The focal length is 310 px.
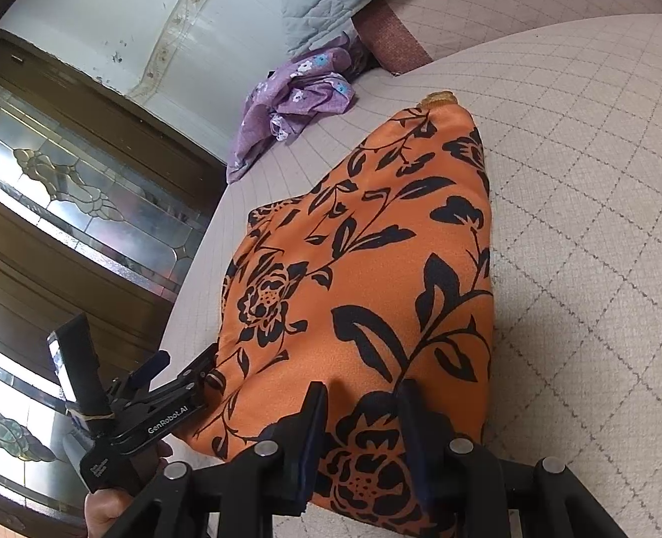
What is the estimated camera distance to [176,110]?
3.463 feet

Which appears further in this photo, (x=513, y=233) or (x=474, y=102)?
(x=474, y=102)

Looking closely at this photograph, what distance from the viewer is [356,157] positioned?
259mm

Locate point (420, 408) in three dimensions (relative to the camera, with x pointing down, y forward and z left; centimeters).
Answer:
(4.5, 9.0, -2.9)

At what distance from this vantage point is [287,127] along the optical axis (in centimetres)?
55.8

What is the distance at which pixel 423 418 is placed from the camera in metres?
0.08

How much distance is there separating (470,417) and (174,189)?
1.22 metres

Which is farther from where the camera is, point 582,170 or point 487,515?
point 582,170

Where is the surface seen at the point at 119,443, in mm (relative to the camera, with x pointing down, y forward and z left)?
(107, 143, 144)

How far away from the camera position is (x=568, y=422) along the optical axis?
0.325 feet

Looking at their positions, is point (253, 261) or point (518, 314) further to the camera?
point (253, 261)

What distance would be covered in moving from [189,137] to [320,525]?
1.32 m

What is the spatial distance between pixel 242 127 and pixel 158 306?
26.85 inches

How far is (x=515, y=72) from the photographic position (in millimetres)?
256

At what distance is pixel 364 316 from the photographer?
142 millimetres

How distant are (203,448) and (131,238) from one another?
3.307ft

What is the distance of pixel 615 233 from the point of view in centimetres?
12.1
